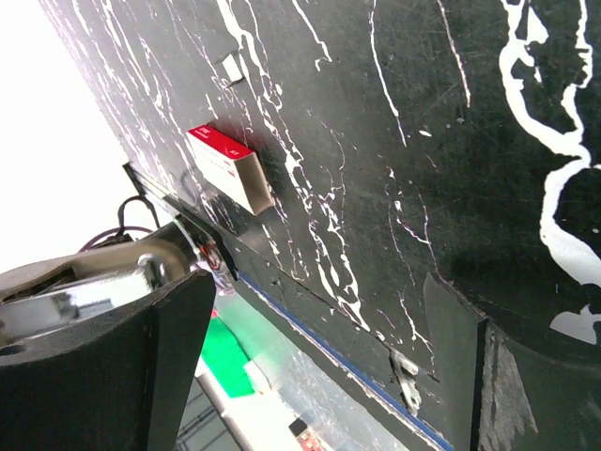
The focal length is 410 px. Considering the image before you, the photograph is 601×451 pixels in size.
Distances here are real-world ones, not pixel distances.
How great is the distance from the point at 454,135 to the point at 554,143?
2.8 cm

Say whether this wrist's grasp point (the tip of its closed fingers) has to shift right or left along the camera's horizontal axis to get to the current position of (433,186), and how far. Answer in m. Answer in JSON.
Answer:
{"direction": "right", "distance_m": 0.037}

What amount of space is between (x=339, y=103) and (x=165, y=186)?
0.455m

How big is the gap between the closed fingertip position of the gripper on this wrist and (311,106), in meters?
0.068

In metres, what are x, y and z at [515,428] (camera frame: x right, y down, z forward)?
(0.040, 0.038, 0.072)

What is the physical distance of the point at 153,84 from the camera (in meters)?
0.336

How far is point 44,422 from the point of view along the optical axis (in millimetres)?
67

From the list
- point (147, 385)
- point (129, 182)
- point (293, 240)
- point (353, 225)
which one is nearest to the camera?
point (147, 385)

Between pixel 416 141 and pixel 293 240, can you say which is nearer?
pixel 416 141

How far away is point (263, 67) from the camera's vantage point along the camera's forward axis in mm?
176

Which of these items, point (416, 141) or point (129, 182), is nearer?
point (416, 141)

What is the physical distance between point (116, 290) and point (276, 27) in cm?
11.2

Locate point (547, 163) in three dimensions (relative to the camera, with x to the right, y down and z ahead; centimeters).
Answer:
(5.8, -1.5, 9.1)

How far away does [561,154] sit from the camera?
0.087m

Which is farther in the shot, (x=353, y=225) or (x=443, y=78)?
(x=353, y=225)

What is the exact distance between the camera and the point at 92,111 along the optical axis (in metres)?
0.705

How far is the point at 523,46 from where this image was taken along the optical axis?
0.268 feet

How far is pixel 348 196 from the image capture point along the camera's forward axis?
17.6 centimetres

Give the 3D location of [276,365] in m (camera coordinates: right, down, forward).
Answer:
(-0.036, 0.217, 0.636)

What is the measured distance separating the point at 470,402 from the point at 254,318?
472 millimetres

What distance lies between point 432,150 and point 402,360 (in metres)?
0.151

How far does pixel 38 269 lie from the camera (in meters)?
0.158

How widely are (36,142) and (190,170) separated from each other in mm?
434

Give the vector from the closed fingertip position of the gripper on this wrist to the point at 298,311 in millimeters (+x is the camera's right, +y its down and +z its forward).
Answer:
(-7, 56, 210)

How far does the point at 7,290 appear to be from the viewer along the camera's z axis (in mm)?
143

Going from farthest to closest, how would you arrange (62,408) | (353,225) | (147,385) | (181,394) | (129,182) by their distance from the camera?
(129,182), (353,225), (181,394), (147,385), (62,408)

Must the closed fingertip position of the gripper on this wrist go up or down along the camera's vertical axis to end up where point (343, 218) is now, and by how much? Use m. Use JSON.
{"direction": "up", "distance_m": 0.022}
